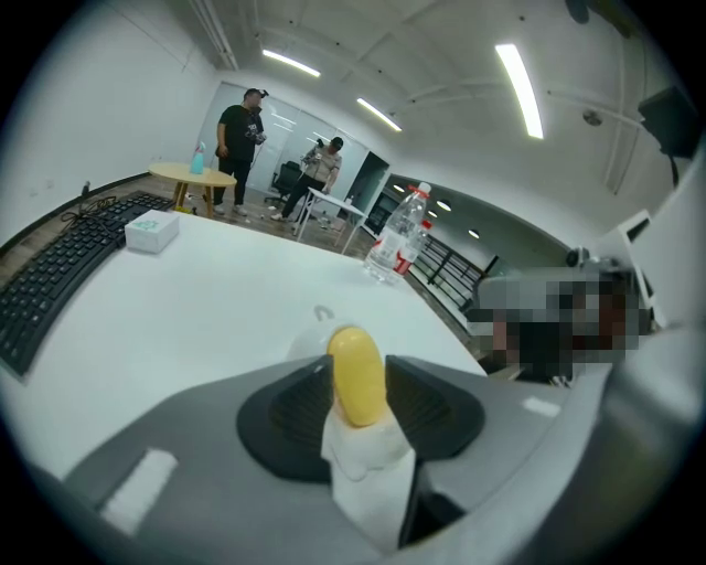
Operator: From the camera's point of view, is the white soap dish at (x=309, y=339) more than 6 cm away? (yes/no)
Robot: yes
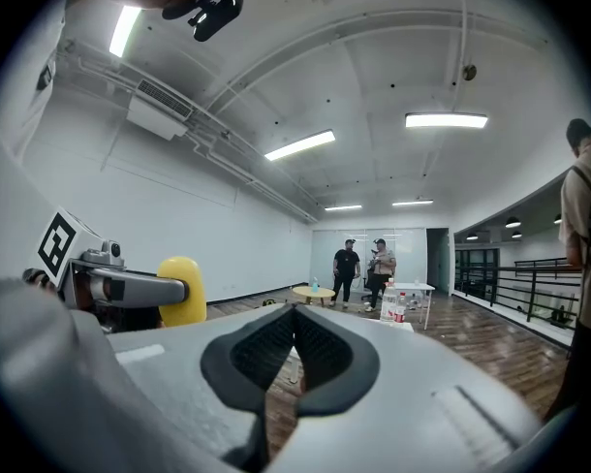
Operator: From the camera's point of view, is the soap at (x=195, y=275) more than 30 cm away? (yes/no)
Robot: no
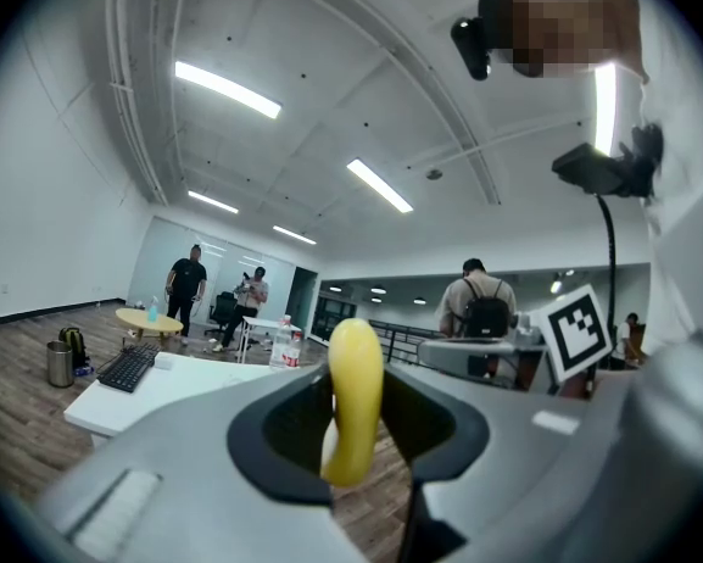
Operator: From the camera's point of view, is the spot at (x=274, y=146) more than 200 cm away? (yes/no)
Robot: yes
